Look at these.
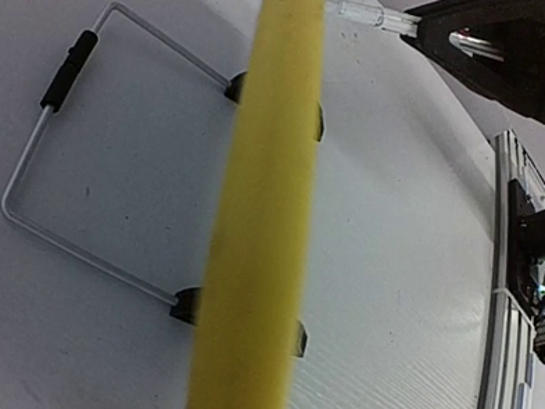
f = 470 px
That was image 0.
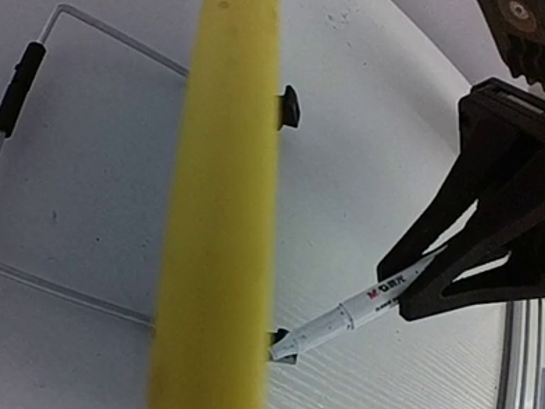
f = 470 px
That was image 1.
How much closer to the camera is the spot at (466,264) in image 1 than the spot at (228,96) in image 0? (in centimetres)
15.8 centimetres
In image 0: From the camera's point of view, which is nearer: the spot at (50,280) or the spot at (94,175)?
The spot at (50,280)
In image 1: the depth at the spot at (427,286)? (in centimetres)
15.4 centimetres
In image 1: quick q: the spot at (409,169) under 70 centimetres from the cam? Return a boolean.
True
